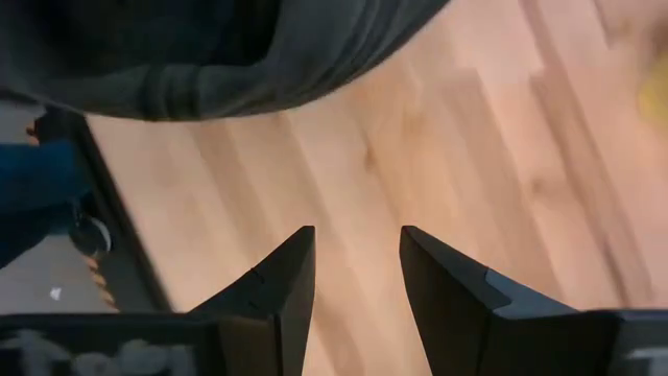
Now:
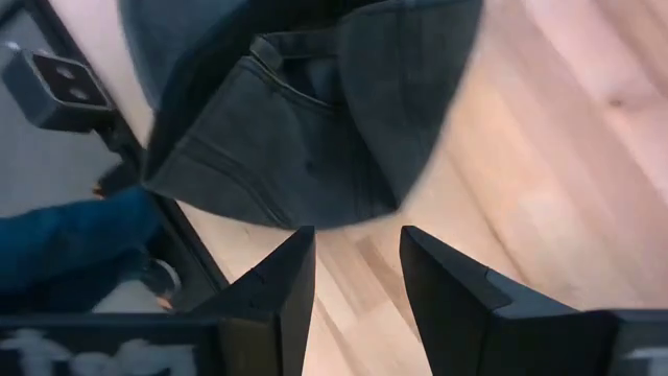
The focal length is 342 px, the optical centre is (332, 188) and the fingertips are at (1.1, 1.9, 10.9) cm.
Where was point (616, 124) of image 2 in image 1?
[532, 206]
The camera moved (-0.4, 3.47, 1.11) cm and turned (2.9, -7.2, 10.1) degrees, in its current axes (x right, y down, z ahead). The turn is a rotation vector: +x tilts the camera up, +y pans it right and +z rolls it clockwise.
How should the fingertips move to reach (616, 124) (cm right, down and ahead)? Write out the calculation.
Same point in image 1: (532, 206)
Lens distortion: small
With the camera's turn undone = (532, 206) rotated by (-2.9, 7.2, -10.1) degrees = (596, 183)
Parallax in y = 183 - 124 = 59 px
Pixels from centre = 183 - 188 = -5 px
Depth = (focal length · move down - pixels from centre · move ahead) / parallax = (342 · 3.47 - (-5) · 1.11) / 59 = (1186.74 - (-5.55)) / 59 = 1192.29 / 59 = 20.2 cm
Right of the camera ≈ 17.1 cm
Down from the camera ≈ -3.8 cm
Offset = (right, down, depth) - fingertips = (17.1, -3.8, 20.2) - (1.1, 1.9, 10.9) = (16.0, -5.7, 9.3) cm
Would closing now pinch that exact spot? no
